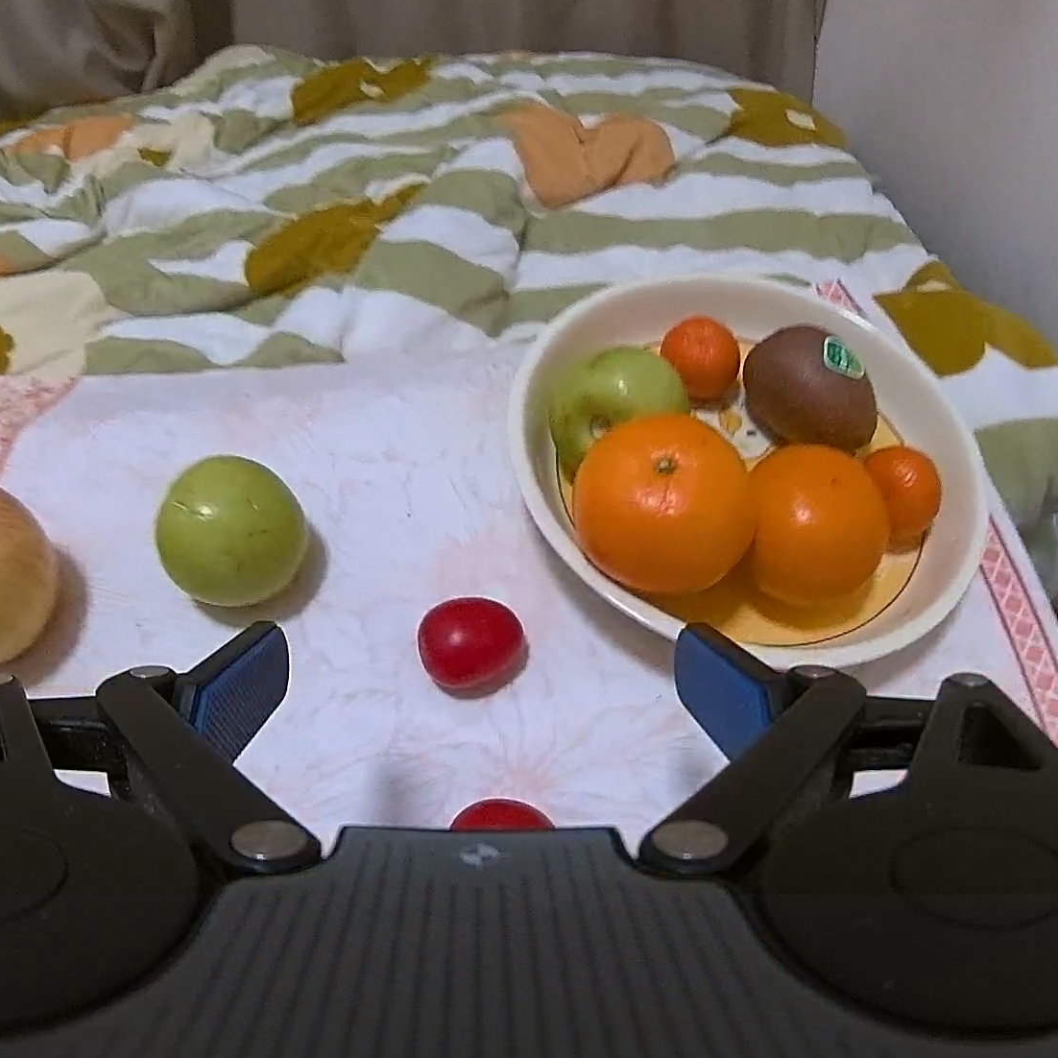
Query: If you cropped rows off the bottom of the photo one at a time, which of the kiwi or the small red tomato-like fruit @ (x=468, y=637) would disappear first? Return JSON.
Result: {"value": "the small red tomato-like fruit"}
Query: Suppose this picture is shown in an ordinary, unmirrored preview. Does the green apple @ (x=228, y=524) appear on the left or right side of the kiwi? Return JSON.
Result: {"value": "left"}
Query: If you're looking at the green apple in the image and want to look at the small red tomato-like fruit @ (x=468, y=637) next, which way do you shift your gaze, left or right? Return JSON.
Result: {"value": "right"}
Query: If the small red tomato-like fruit @ (x=468, y=637) had been mistakenly moved to exactly where the kiwi is, which way would it need to go back in the image, right or left? Return JSON.
Result: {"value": "left"}
